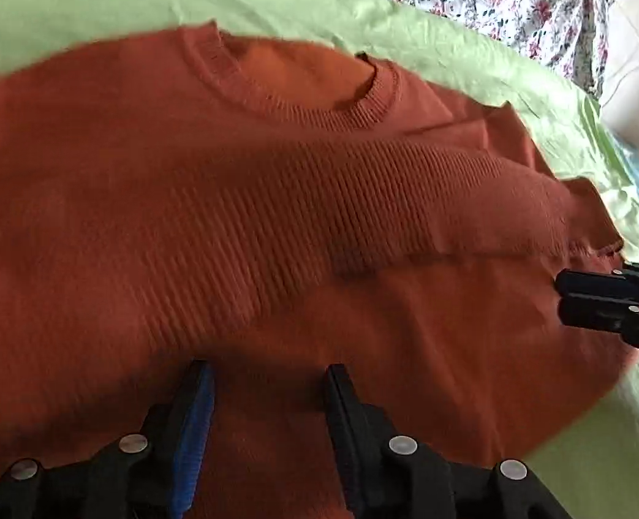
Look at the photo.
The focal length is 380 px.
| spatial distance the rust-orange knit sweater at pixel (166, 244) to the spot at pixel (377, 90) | 238 mm |
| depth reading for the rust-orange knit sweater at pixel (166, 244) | 120 mm |
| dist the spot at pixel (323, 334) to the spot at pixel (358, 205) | 51 mm |
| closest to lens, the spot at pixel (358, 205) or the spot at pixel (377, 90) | the spot at pixel (358, 205) |
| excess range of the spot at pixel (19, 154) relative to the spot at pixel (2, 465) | 63 mm |
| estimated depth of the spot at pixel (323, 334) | 129 mm |
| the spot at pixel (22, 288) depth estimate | 101 mm |
